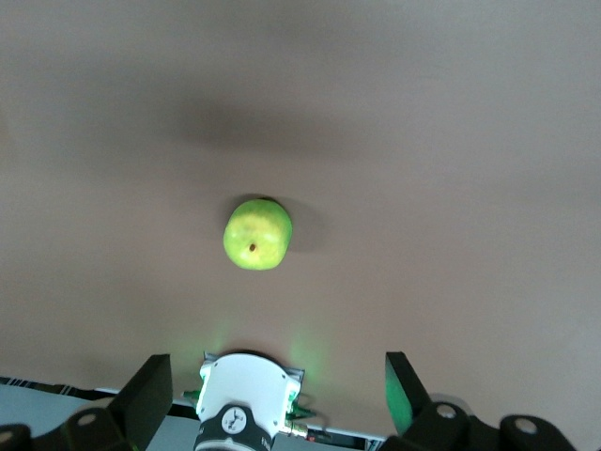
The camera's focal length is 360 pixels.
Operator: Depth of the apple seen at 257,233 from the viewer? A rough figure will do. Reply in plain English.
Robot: I'd estimate 401 mm.
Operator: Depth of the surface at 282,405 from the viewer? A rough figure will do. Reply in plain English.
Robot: I'd estimate 620 mm.
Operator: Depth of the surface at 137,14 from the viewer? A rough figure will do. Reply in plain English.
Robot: I'd estimate 339 mm.
